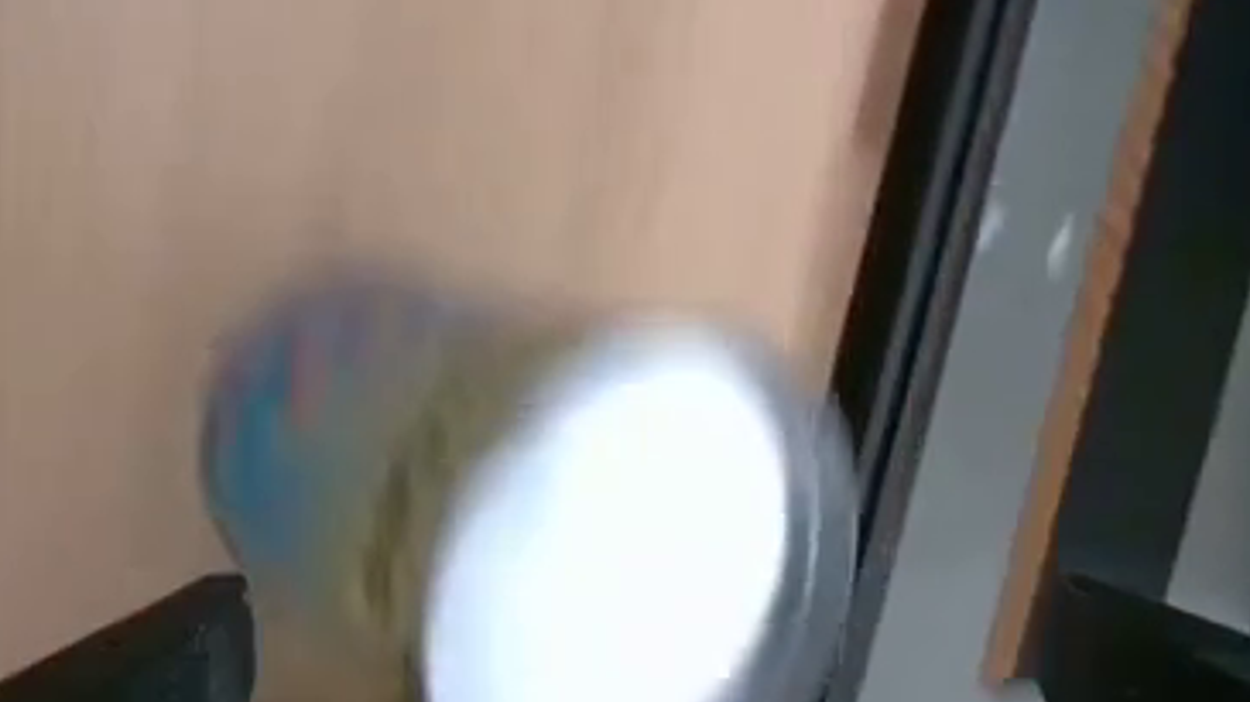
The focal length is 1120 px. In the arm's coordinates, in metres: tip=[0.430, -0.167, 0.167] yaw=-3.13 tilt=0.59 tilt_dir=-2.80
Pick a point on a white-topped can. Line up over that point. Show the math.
White-topped can: pixel (601, 590)
Spot straight below the gripper: (545, 557)
Error right in the image ≈ 0.007 m
Error up in the image ≈ -0.005 m
Image right, in the arm's axes = (cos(yaw), sin(yaw)) = (cos(-3.13), sin(-3.13)) = (-1.000, -0.012)
Image up, in the arm's axes = (-sin(yaw), cos(yaw)) = (0.012, -1.000)
Move = error right * image right + error up * image up = 0.007 * (-1.000, -0.012) + (-0.005) * (0.012, -1.000) = (-0.007, 0.005) m
Target = tip + move = (0.430, -0.167) + (-0.007, 0.005) = (0.423, -0.162) m
Distance to move = sqrt((-0.007)^2 + 0.005^2) = 0.009 m
Lined up before moving (within 0.02 m)? 0.009 < 0.02, so yes
